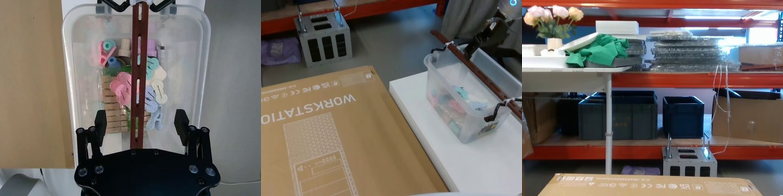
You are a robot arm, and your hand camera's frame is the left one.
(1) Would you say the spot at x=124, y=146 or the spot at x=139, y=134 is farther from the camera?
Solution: the spot at x=124, y=146
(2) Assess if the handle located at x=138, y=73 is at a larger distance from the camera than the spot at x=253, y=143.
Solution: nope
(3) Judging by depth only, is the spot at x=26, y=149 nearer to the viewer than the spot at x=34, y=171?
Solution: yep
